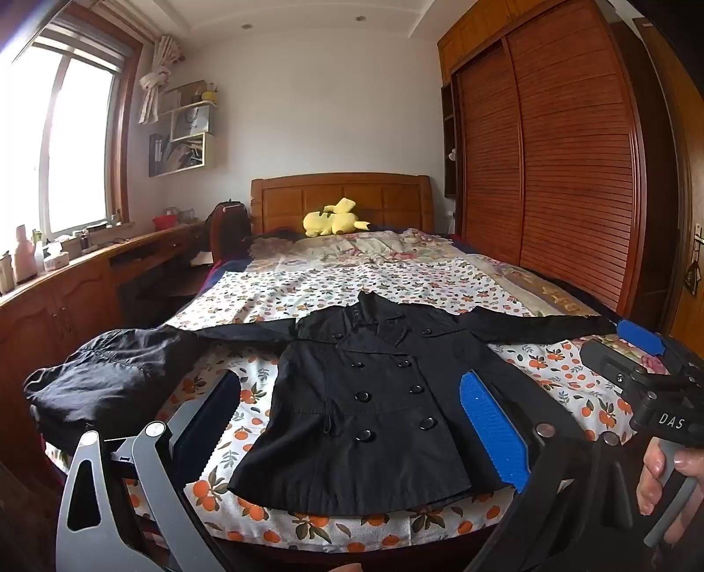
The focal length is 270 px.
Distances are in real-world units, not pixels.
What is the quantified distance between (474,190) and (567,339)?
1391 mm

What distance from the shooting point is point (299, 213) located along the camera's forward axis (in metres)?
2.04

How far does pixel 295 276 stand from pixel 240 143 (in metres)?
1.57

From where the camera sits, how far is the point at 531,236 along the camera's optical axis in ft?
3.58

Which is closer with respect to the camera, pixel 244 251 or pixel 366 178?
pixel 244 251

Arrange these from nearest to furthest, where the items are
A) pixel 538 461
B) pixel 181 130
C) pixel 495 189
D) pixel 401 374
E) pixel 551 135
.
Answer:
1. pixel 538 461
2. pixel 401 374
3. pixel 551 135
4. pixel 495 189
5. pixel 181 130

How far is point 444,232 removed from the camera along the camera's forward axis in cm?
226.4

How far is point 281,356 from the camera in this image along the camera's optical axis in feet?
1.82

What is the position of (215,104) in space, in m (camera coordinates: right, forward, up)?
(-1.141, 1.648, 1.629)

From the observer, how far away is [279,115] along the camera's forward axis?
6.054ft

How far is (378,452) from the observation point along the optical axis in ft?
1.06

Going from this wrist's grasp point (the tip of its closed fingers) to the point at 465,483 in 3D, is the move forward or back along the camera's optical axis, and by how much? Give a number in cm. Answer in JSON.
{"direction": "forward", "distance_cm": 10.2}

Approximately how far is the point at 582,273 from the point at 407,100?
2.01 m

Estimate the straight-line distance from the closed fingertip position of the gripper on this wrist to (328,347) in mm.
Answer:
488

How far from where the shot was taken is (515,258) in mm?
1254

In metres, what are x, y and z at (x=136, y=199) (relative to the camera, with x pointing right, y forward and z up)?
(-1.650, 1.507, 0.749)

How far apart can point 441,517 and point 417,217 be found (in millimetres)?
2157

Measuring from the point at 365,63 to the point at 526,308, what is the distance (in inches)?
92.78

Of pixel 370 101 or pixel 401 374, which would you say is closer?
pixel 401 374

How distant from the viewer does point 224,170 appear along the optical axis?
6.408 ft

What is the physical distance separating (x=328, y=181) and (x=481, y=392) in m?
2.17

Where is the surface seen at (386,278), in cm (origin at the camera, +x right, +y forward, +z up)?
(14.9, 111.5, 7.5)

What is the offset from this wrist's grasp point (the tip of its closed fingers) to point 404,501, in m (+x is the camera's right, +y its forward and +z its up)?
(0.061, 0.106, -0.197)

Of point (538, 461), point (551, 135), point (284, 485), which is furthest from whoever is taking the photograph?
point (551, 135)

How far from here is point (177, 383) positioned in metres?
0.44

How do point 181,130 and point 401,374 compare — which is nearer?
point 401,374

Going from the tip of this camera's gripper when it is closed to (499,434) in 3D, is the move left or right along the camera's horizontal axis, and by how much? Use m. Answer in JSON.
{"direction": "right", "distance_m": 0.050}
